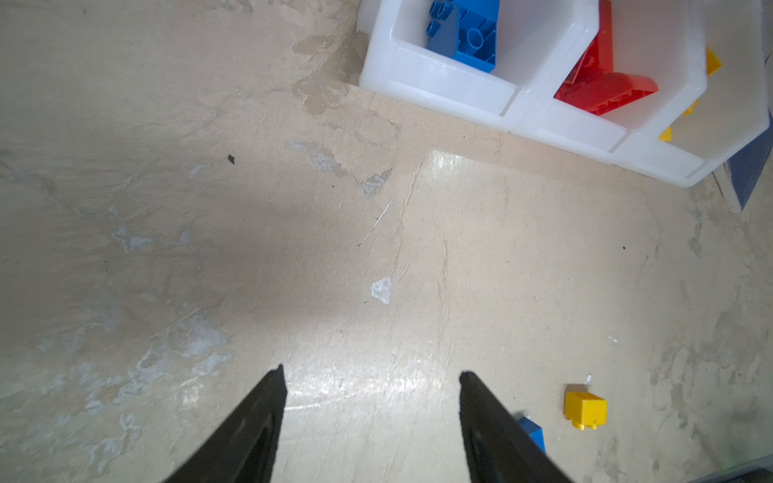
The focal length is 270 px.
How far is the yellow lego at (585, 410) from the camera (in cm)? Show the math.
True size ≈ 3.5 cm
Edge pixels: (564, 410), (606, 410)
Apparent size = 606 - 564 = 42 px
Depth = focal length * true size / apparent size = 270 * 3.5 / 42 = 22.5 cm
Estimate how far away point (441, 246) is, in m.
0.208
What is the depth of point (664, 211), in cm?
31.3
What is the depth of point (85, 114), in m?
0.141
